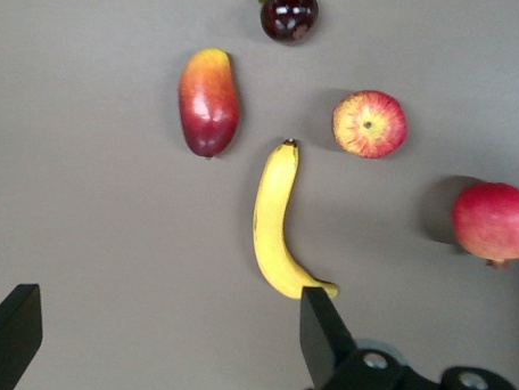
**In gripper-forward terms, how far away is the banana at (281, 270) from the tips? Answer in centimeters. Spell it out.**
thirty-three centimetres

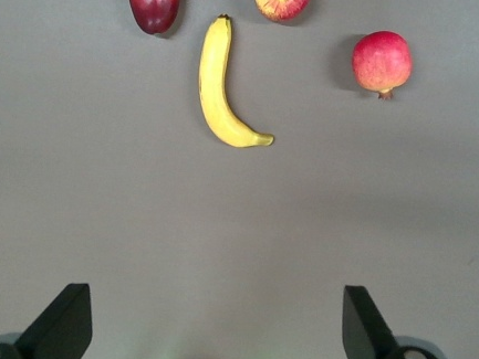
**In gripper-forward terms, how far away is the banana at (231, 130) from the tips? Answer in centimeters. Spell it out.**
forty-five centimetres

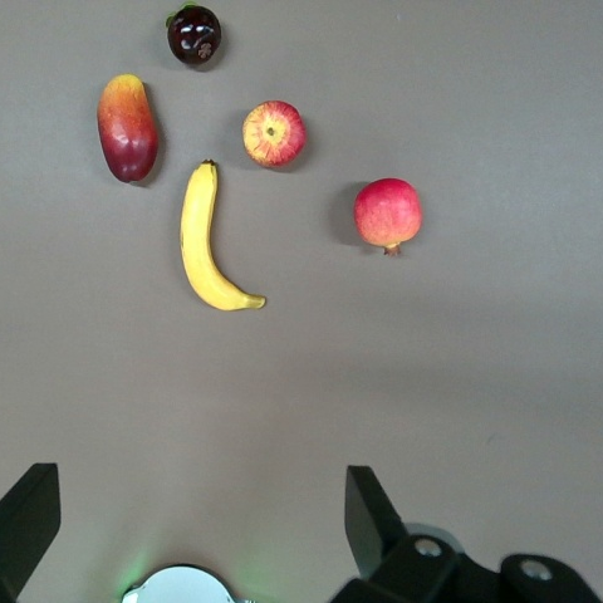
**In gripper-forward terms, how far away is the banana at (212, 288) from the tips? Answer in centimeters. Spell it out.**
forty-four centimetres

